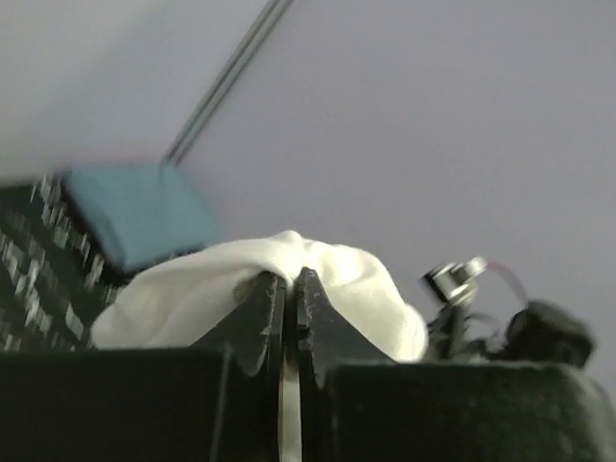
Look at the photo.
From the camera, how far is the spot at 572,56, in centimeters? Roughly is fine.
69 cm from the camera.
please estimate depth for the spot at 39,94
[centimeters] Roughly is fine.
66 cm or so.
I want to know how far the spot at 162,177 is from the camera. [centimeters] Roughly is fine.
It's about 96 cm away.
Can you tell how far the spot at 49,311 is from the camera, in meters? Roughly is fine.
0.66 m from the camera.
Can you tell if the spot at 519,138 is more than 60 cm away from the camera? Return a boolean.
True
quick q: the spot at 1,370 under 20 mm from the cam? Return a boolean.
False
